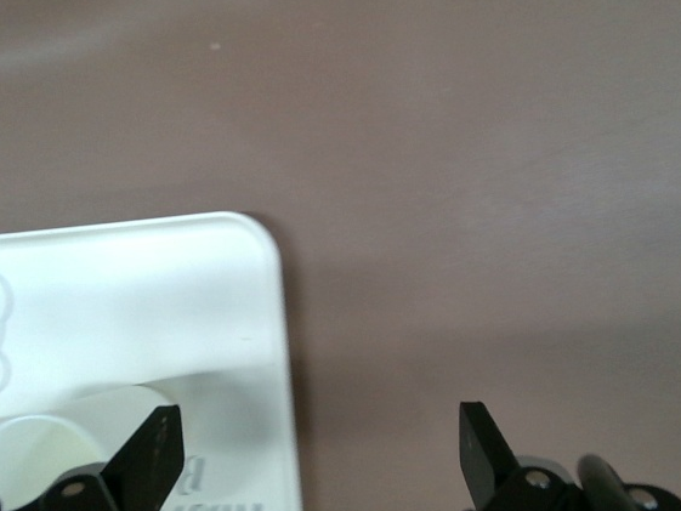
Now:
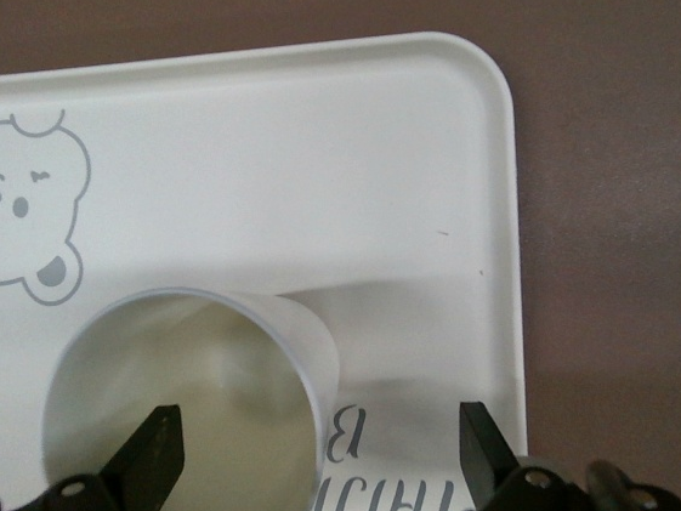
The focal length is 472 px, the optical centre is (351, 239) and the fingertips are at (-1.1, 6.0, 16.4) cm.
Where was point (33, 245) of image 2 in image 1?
out of view
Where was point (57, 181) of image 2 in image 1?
out of view
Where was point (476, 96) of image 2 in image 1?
[258, 248]
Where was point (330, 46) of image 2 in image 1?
[162, 221]
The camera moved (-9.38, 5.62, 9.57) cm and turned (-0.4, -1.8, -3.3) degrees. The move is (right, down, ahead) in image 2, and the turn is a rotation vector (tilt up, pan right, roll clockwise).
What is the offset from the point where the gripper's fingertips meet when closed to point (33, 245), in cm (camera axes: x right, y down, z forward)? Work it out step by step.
Match in image 1: out of view, so can't triangulate
Estimated depth: about 21.6 cm
Right of the camera: about -14.8 cm
Down from the camera: about 0.3 cm
Offset = (right, down, depth) - fingertips = (-14.8, 0.3, 21.6) - (-1.1, 6.0, 16.4) = (-13.7, -5.7, 5.2) cm
Between the fingers? no
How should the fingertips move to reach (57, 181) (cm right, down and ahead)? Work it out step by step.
Match in image 1: out of view, so can't triangulate
Estimated depth: about 21.5 cm
Right of the camera: about -13.6 cm
Down from the camera: about -2.7 cm
Offset = (right, down, depth) - fingertips = (-13.6, -2.7, 21.5) - (-1.1, 6.0, 16.4) = (-12.5, -8.7, 5.1) cm
Between the fingers? no
